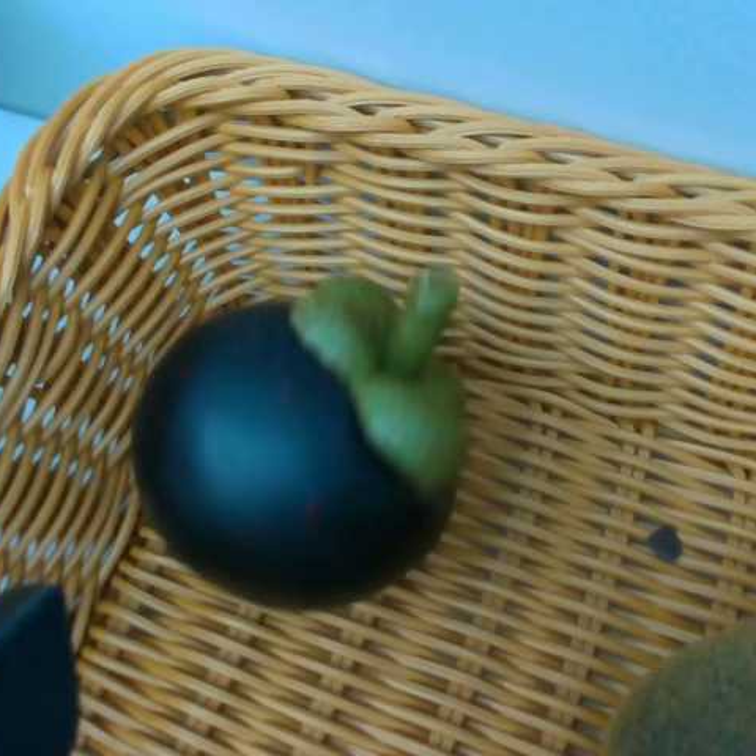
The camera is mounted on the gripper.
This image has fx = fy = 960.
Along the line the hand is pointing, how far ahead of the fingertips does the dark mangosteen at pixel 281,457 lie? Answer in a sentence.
Only counting the approach direction, the dark mangosteen at pixel 281,457 is forward of the fingertip plane by 5.1 centimetres.
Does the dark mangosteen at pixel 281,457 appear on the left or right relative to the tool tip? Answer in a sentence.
In the photo, the dark mangosteen at pixel 281,457 is found to the left of the gripper.
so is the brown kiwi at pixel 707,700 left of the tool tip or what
No.
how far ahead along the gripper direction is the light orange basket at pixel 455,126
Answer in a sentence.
The approach depth from the fingertips to the light orange basket at pixel 455,126 is about 9.1 centimetres.
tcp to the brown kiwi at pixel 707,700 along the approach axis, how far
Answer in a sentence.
In the pointing direction, the distance still to close between the jaws and the brown kiwi at pixel 707,700 is 2.2 centimetres.
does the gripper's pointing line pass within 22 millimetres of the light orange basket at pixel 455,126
No.
